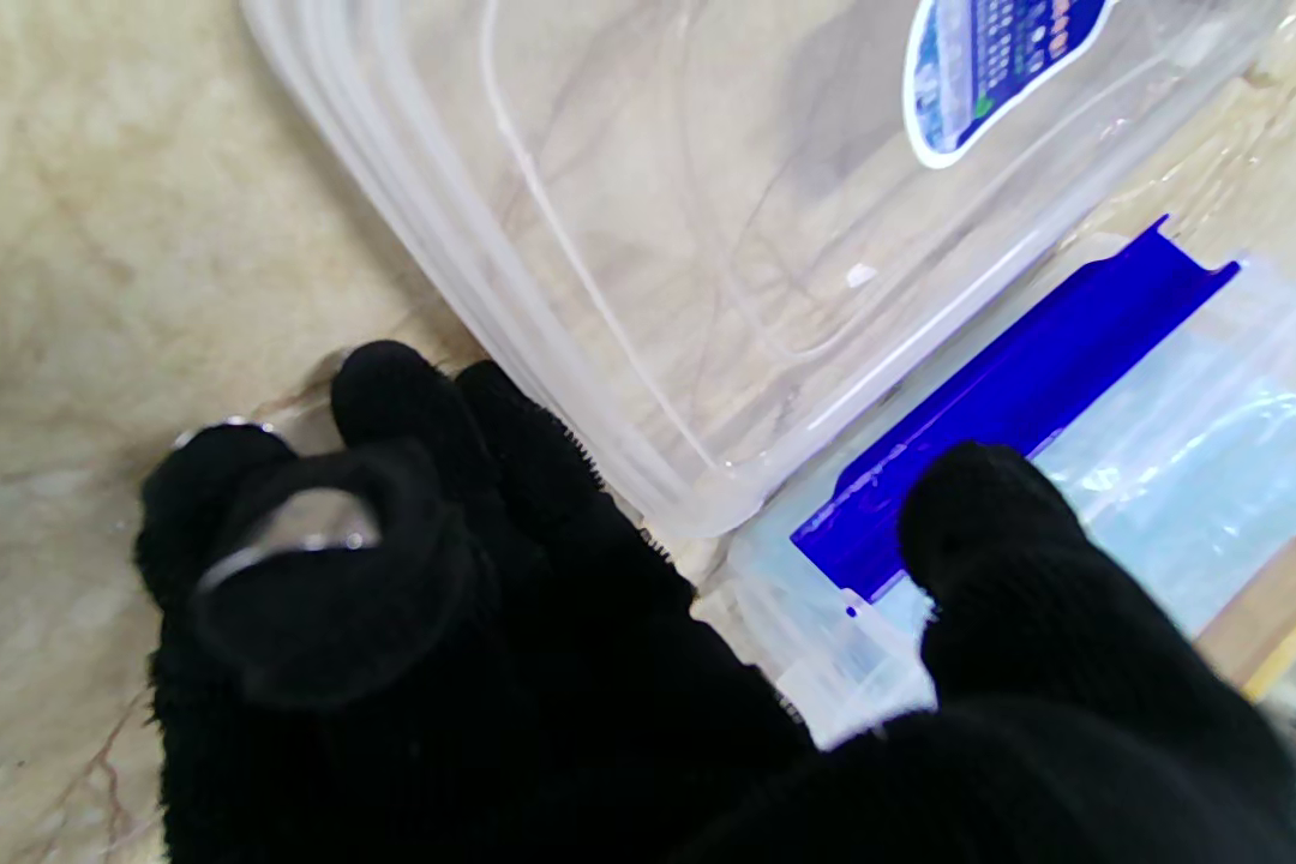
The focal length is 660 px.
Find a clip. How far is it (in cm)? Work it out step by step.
Position in the image: (1021, 396)
Edge pixels: (974, 358), (1049, 440)
Size in the image = √((1049 - 974)² + (440 - 358)²) = 111 px
Actual size ≈ 3.2 cm
Depth = focal length × actual size / size in the image = 660 × 3.2 / 111 = 19.0 cm
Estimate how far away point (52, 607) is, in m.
0.103
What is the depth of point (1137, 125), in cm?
21.1
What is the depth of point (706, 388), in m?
0.164
